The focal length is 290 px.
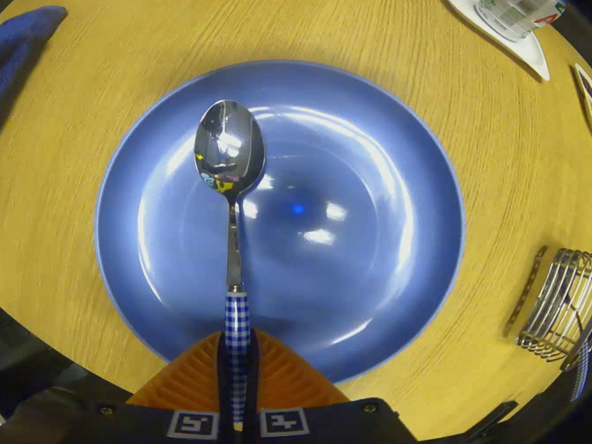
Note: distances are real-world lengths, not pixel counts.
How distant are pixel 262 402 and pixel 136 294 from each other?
0.108m

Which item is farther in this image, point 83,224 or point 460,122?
point 460,122

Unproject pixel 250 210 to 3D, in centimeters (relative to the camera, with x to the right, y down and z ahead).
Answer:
(-2.6, -0.7, 16.1)

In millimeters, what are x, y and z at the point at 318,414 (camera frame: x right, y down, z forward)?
(10, 62, 65)

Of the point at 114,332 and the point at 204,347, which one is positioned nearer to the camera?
the point at 204,347

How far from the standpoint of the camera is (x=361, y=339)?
0.533 ft

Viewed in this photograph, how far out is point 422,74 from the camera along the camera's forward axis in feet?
0.574

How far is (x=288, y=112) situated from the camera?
157 mm

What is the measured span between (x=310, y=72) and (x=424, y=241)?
0.128m

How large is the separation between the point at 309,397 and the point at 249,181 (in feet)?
0.396

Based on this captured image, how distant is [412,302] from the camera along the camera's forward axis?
162mm

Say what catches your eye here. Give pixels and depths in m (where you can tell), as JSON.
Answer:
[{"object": "wire cutlery holder", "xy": [573, 302]}, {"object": "blue plate", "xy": [374, 263], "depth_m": 0.168}, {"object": "blue-checked handle", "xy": [581, 368]}, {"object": "white saucer", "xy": [529, 54]}, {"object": "metal spoon", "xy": [230, 156], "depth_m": 0.144}]

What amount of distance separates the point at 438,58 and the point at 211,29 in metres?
0.179

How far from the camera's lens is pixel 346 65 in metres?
0.170

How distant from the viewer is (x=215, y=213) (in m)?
0.158

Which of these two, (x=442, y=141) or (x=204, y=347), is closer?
(x=204, y=347)

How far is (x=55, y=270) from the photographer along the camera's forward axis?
0.156 m

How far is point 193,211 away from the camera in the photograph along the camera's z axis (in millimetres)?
156
